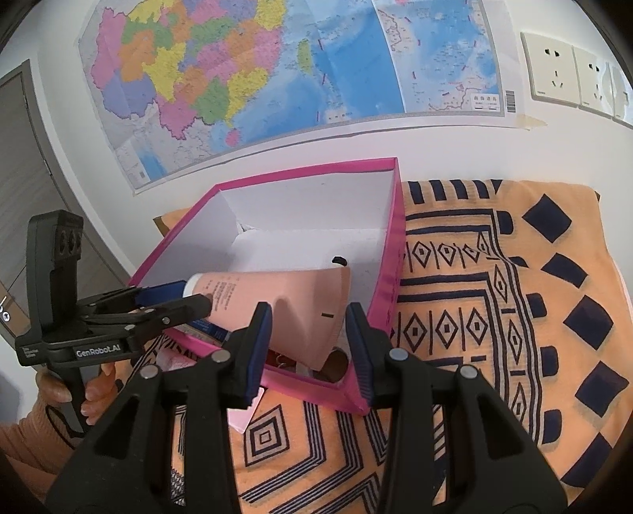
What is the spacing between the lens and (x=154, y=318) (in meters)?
0.134

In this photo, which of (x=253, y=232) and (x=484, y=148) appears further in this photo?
(x=253, y=232)

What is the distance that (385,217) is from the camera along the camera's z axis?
0.307 metres

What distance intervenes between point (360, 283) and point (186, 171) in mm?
434

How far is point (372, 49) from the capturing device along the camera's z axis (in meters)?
0.205

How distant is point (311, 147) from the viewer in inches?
13.08

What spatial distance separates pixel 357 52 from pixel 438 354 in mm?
334

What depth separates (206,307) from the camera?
0.554 ft

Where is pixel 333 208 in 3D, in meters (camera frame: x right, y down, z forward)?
(0.036, -0.054, 0.329)

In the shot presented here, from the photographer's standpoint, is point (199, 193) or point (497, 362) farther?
point (199, 193)

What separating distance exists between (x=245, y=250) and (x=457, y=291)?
318 mm

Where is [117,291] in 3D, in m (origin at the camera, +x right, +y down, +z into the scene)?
(-0.186, 0.042, 0.183)

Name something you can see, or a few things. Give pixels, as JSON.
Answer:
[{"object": "pink box", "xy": [390, 253]}]

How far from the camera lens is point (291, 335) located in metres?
0.128

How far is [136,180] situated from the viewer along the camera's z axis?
577 millimetres

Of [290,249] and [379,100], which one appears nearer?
[379,100]

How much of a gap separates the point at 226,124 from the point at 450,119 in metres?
0.337

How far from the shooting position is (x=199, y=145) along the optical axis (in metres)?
0.405
